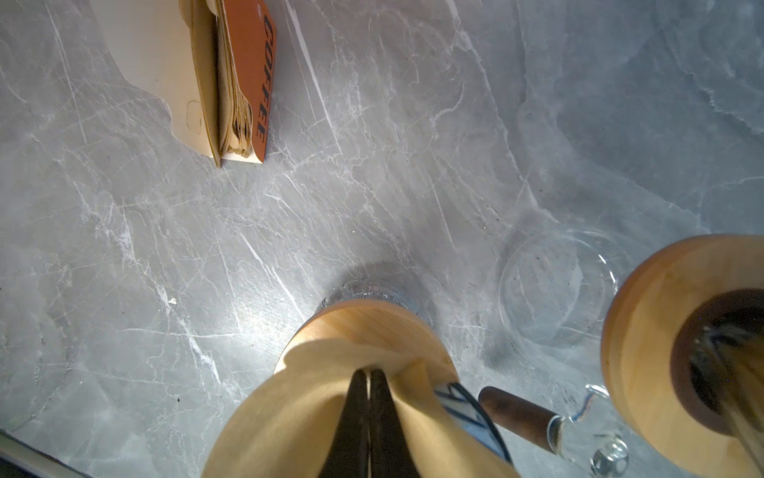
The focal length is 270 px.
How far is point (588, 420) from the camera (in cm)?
14.2
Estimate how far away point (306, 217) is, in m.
0.242
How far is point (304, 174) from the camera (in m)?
0.239
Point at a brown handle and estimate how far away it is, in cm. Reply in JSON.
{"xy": [526, 419], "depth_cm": 16.9}
